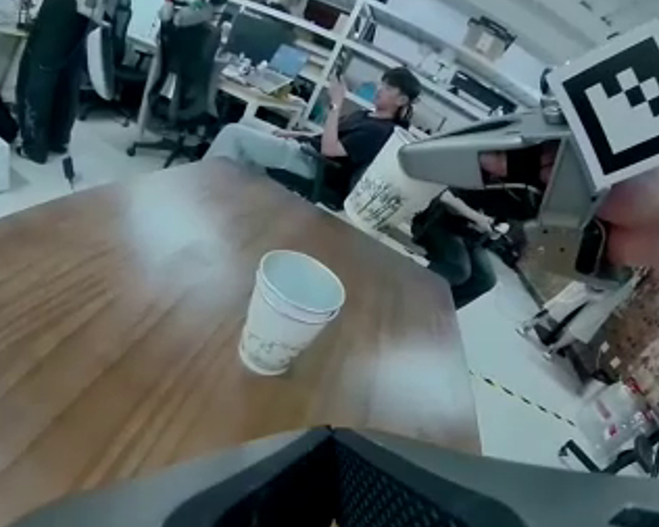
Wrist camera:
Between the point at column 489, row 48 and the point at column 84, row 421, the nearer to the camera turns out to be the point at column 84, row 421.
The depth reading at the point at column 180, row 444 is 0.19 m.
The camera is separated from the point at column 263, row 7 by 2.42 m.
